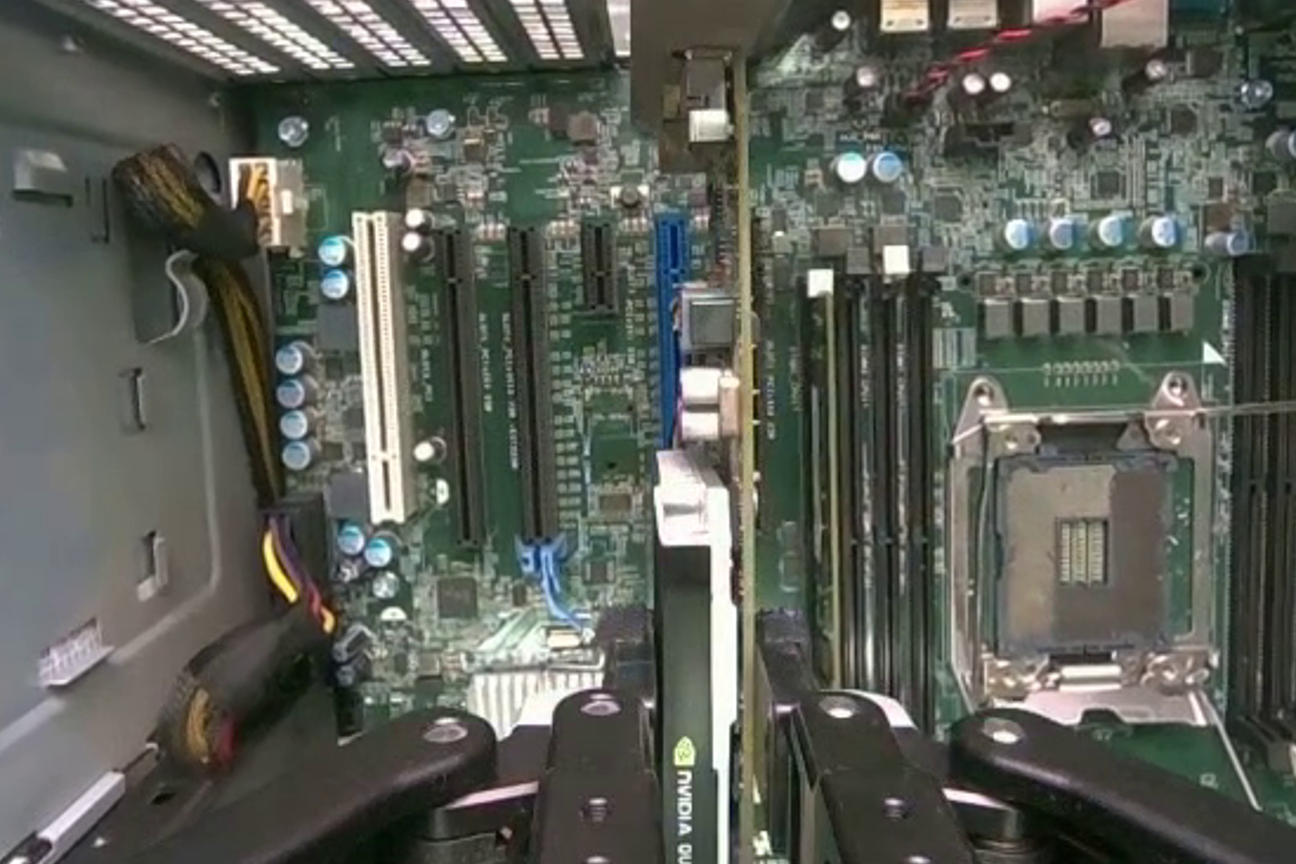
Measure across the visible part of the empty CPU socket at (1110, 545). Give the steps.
Physical size ≈ 7.8 cm
Edges: (950, 545), (1214, 545)
Size in pixels = 1214 - 950 = 264 px
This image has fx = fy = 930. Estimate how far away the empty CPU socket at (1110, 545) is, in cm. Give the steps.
Distance from the camera = focal length · physical size / size in pixels = 930 · 7.8 / 264 = 27.5 cm
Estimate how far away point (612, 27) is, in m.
0.222
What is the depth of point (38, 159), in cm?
17.9
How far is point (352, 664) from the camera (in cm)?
27.0
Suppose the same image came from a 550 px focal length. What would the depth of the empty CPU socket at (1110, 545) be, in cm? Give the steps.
Distance from the camera = focal length · physical size / size in pixels = 550 · 7.8 / 264 = 16.2 cm
